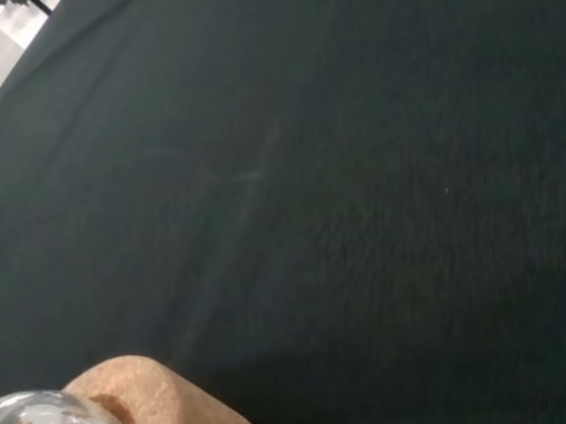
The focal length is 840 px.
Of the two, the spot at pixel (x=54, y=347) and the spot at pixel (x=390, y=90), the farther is the spot at pixel (x=54, y=347).
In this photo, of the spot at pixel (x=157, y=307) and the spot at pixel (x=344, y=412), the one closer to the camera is the spot at pixel (x=344, y=412).
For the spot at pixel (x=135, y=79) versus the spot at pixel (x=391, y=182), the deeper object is the spot at pixel (x=135, y=79).
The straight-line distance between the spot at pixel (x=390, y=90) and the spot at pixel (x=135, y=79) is 24.1 cm.
